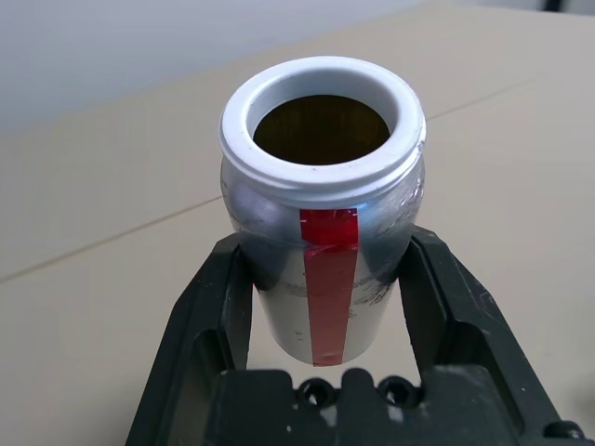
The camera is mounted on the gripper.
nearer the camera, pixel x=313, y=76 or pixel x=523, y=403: Pixel x=523, y=403
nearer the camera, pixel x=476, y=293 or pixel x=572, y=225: Pixel x=476, y=293
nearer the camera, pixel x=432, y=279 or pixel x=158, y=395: Pixel x=158, y=395
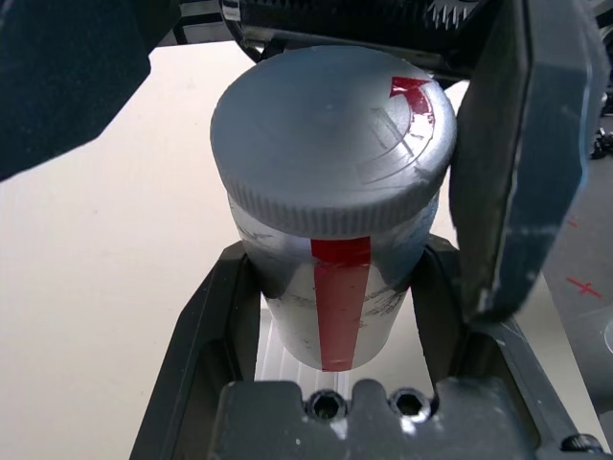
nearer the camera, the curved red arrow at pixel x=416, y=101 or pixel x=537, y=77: Pixel x=537, y=77
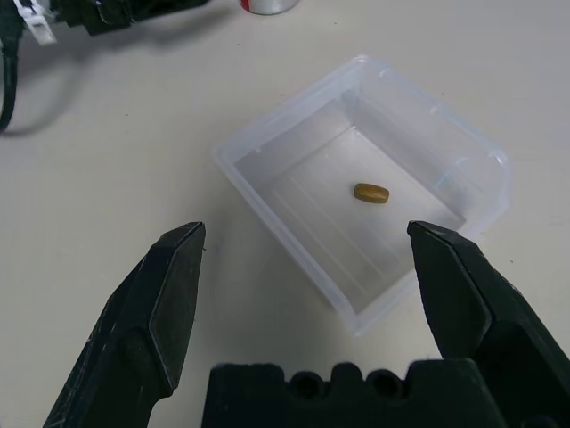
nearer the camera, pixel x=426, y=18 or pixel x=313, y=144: Pixel x=313, y=144
